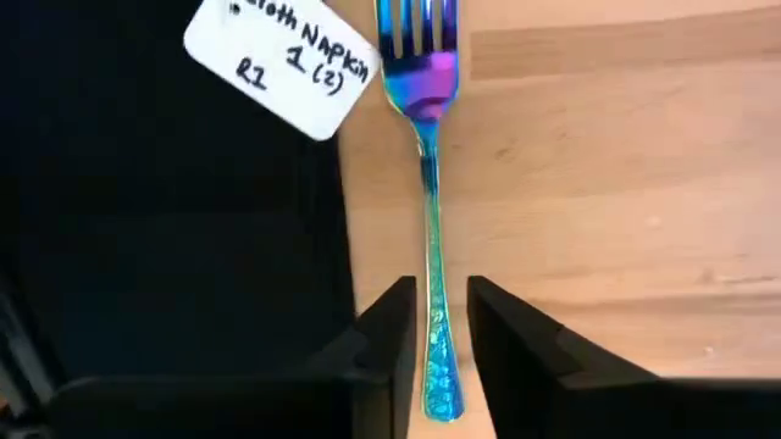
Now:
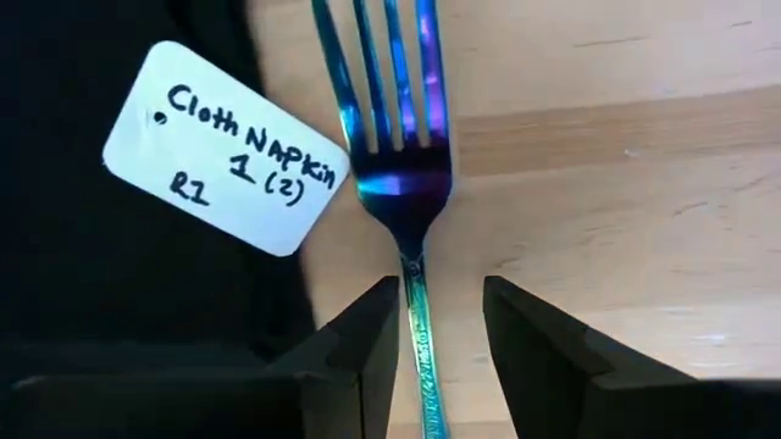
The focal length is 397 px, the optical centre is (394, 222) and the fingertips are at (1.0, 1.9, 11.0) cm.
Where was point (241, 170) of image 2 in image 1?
[295, 60]
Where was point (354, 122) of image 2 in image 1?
[385, 30]
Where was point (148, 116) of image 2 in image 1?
[226, 6]
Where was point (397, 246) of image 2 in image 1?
[415, 136]
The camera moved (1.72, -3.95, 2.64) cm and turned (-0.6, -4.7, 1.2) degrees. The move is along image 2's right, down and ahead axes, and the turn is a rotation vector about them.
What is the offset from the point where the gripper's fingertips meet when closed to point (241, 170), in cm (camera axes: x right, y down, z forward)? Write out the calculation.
In image 1: (295, 60)
Lens distortion: small
Without the rotation = (295, 60) rotated by (0.6, 4.7, -1.2) degrees = (325, 60)
Disparity in y = 60 - 170 = -110 px
Pixels from centre = 60 - 222 = -162 px
Depth = (focal length · move down - pixels from centre · move ahead) / disparity = (397 · (-3.95) - (-162) · 2.64) / (-110) = (-1568.15 - (-427.68)) / (-110) = -1140.47 / (-110) = 10.4 cm
Right of the camera = (x - centre x) · depth / focal length = (241 - 394) · 10.4 / 397 = -4.0 cm
Down from the camera = (y - centre y) · depth / focal length = (170 - 222) · 10.4 / 397 = -1.4 cm
Offset = (right, down, depth) - fingertips = (-4.0, -1.4, 10.4) - (1.0, 1.9, 11.0) = (-5.0, -3.3, -0.6) cm
Between the fingers? no
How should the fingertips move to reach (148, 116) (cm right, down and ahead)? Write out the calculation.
In image 1: (226, 6)
Lens distortion: small
Without the rotation = (226, 6) rotated by (0.6, 4.7, -1.2) degrees = (258, 11)
Disparity in x = 258 - 148 = 110 px
Pixels from centre = 258 - 394 = -136 px
Depth = (focal length · move right - pixels from centre · move ahead) / disparity = (397 · 1.72 - (-136) · 2.64) / 110 = (682.84 - (-359.04)) / 110 = 1041.88 / 110 = 9.5 cm
Right of the camera = (x - centre x) · depth / focal length = (148 - 394) · 9.5 / 397 = -5.9 cm
Down from the camera = (y - centre y) · depth / focal length = (116 - 222) · 9.5 / 397 = -2.5 cm
Offset = (right, down, depth) - fingertips = (-5.9, -2.5, 9.5) - (1.0, 1.9, 11.0) = (-6.9, -4.4, -1.5) cm
Between the fingers? no
